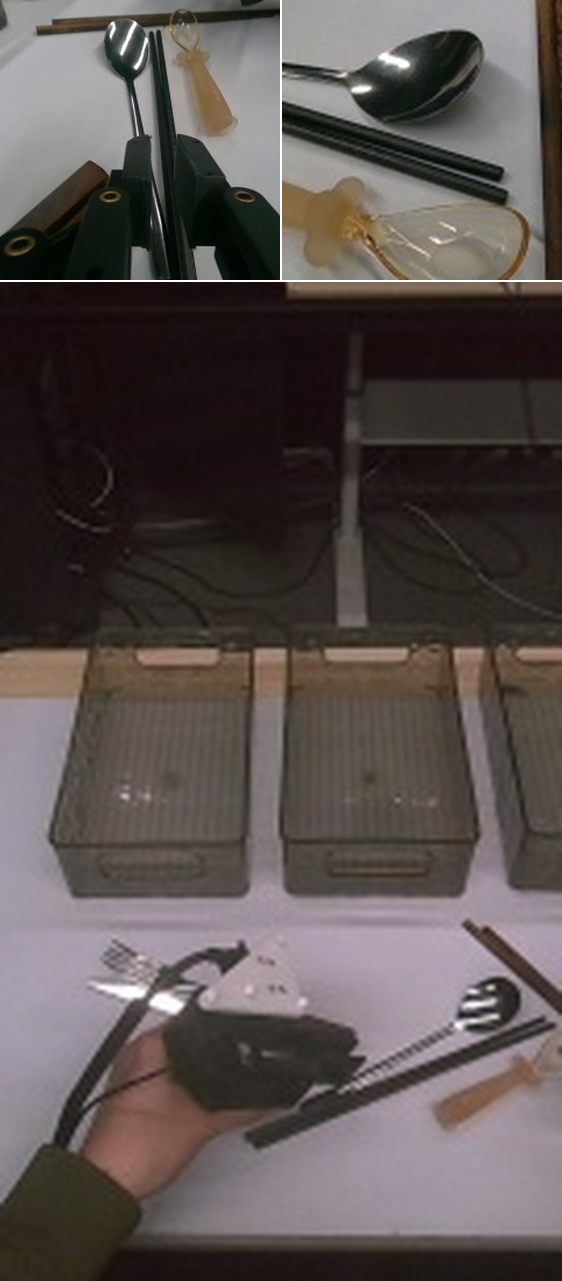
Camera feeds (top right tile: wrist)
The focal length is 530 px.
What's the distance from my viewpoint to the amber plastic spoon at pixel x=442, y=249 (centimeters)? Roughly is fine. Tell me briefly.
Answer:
The distance between the lens and the amber plastic spoon at pixel x=442, y=249 is 14 centimeters.
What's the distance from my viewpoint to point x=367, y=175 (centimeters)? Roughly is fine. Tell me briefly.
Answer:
The distance from the camera to point x=367, y=175 is 16 centimeters.
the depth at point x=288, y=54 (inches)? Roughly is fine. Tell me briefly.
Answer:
The distance from the camera to point x=288, y=54 is 8 inches.
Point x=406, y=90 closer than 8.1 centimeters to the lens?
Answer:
No.
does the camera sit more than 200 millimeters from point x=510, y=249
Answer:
No.
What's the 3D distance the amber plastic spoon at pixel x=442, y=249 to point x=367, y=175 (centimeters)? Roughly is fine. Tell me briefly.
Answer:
The 3D distance between the amber plastic spoon at pixel x=442, y=249 and point x=367, y=175 comes to 3 centimeters.
